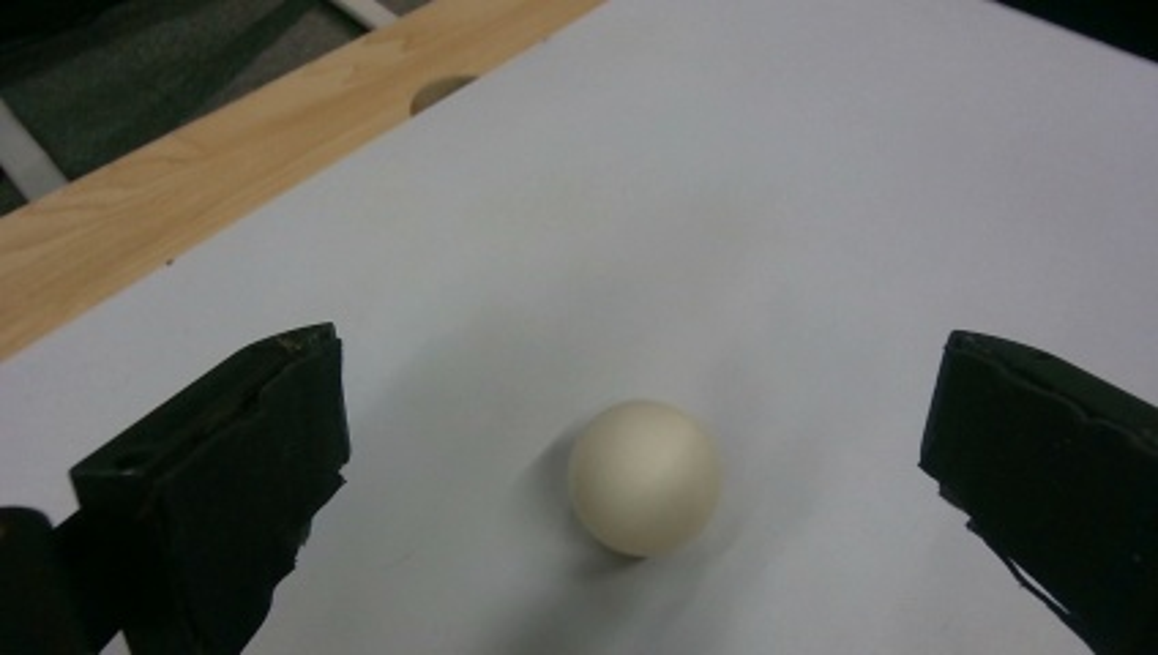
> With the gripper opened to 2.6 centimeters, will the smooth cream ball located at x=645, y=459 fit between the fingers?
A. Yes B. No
B. No
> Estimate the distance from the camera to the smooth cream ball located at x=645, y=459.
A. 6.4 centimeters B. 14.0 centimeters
B. 14.0 centimeters
